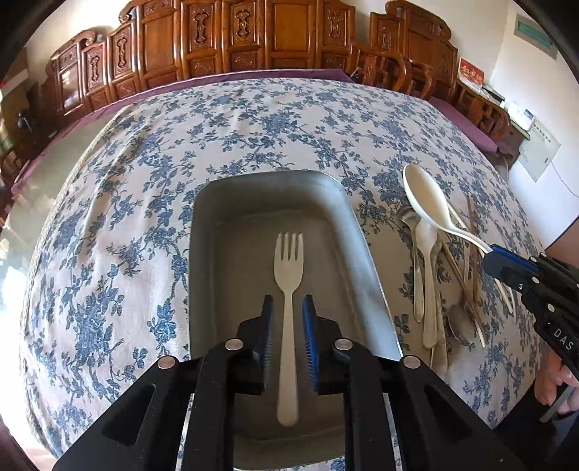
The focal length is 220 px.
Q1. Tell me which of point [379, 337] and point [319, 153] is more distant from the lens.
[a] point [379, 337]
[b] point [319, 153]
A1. b

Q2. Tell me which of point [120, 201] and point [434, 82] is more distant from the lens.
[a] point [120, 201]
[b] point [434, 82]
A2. b

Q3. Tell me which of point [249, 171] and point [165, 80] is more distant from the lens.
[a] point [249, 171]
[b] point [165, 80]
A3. b

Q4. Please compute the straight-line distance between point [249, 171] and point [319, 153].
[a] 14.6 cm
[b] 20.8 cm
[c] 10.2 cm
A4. c

